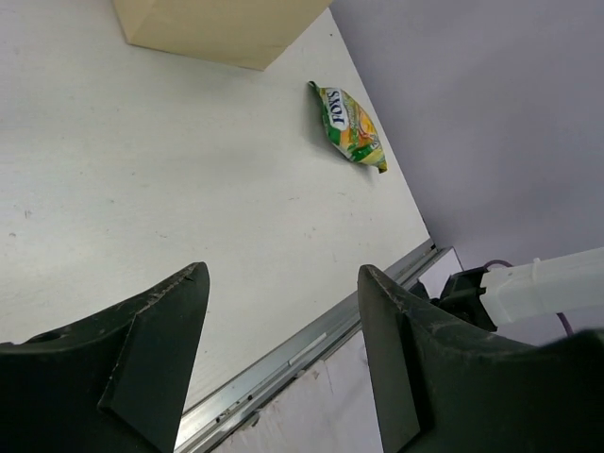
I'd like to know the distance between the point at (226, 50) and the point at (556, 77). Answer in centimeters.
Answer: About 54.4 cm
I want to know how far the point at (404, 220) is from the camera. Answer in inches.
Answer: About 27.7 in
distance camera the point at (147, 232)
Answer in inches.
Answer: About 13.8 in
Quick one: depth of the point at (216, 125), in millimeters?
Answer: About 452 mm
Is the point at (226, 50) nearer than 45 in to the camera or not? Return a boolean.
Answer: True
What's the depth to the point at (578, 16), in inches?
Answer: About 22.8 in
